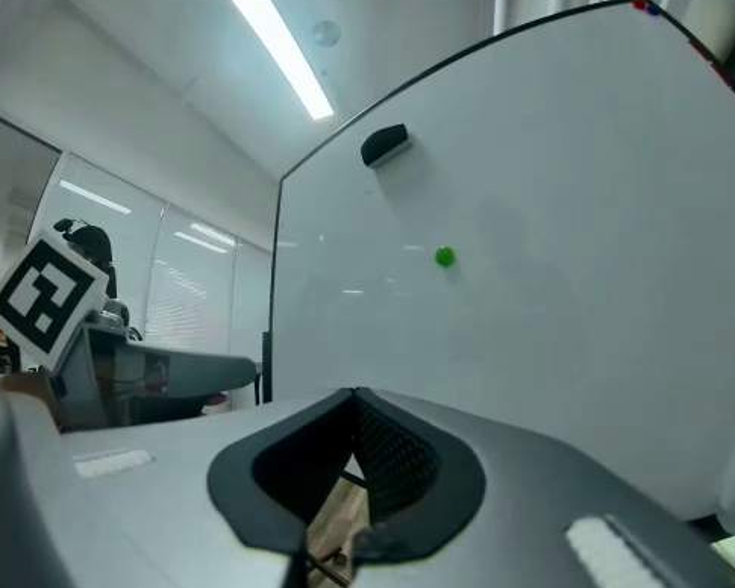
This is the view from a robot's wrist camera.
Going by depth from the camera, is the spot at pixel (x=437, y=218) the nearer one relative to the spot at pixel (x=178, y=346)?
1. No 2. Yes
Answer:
2. Yes
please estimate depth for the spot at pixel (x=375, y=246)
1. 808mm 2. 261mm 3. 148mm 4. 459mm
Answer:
4. 459mm
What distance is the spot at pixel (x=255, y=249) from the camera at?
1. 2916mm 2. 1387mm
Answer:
1. 2916mm
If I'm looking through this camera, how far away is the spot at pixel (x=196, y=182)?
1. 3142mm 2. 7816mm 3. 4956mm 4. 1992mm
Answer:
4. 1992mm
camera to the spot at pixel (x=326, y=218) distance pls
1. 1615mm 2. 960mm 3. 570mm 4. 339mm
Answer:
3. 570mm
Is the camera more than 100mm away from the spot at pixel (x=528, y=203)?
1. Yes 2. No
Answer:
1. Yes
